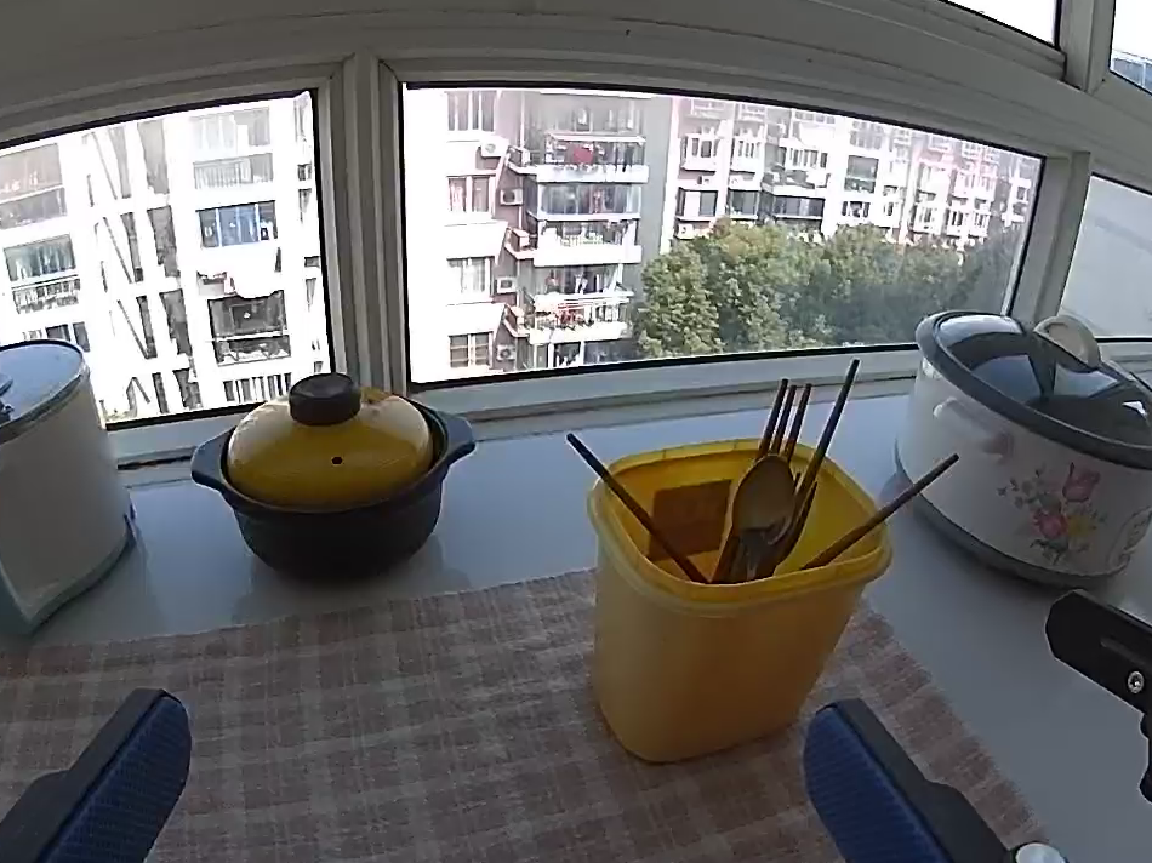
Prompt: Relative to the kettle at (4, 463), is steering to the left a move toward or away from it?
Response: Toward.

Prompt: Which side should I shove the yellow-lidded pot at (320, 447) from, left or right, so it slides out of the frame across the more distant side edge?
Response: Left.

